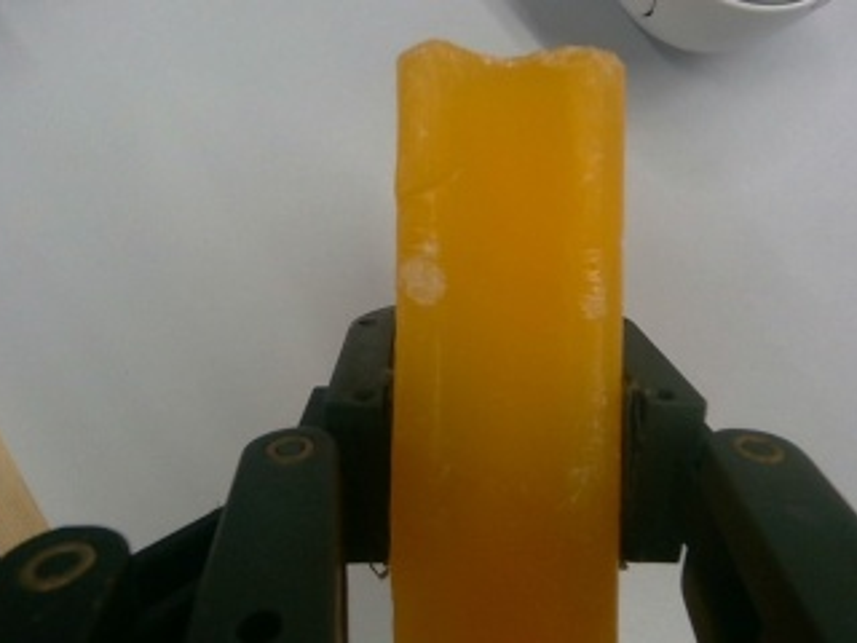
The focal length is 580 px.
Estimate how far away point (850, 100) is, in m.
0.212
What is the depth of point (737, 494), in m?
0.063
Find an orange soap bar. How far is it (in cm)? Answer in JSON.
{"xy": [512, 124], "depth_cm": 7.1}
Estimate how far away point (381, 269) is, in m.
0.206
